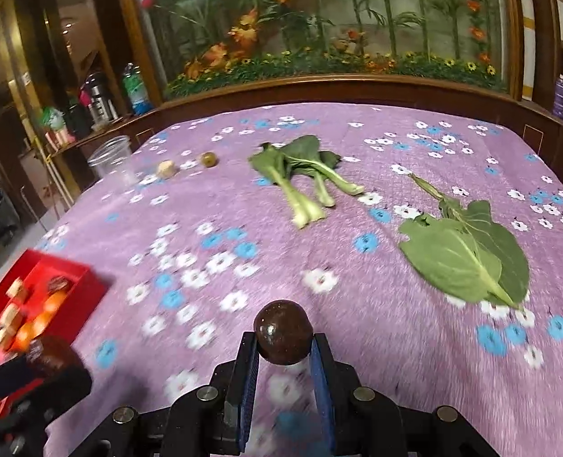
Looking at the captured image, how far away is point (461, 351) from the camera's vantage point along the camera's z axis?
5.47 inches

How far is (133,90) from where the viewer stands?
122.7 centimetres

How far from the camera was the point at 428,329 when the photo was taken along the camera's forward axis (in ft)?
0.51

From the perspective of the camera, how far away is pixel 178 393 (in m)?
0.15

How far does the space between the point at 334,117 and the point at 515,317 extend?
0.47m

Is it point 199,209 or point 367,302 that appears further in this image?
point 199,209

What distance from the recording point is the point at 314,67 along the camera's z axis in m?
1.11

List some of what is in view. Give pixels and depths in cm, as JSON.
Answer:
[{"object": "small round brown fruit", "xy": [284, 330], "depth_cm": 10.8}, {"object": "purple-clothed bench", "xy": [398, 354], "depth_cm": 15.0}]

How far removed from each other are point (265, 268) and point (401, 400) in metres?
0.15

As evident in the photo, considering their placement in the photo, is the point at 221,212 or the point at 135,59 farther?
the point at 135,59

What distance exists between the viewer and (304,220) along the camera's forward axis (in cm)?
25.8

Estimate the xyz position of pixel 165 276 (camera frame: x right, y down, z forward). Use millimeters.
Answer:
(-109, 42, 241)

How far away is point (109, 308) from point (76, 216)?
0.29 metres

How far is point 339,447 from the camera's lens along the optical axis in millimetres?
53

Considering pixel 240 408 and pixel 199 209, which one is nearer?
pixel 240 408

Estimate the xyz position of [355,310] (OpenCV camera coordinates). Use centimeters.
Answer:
(5.2, 5.6, 18.2)

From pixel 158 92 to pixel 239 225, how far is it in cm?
142.6

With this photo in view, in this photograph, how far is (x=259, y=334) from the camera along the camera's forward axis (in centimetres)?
11.0
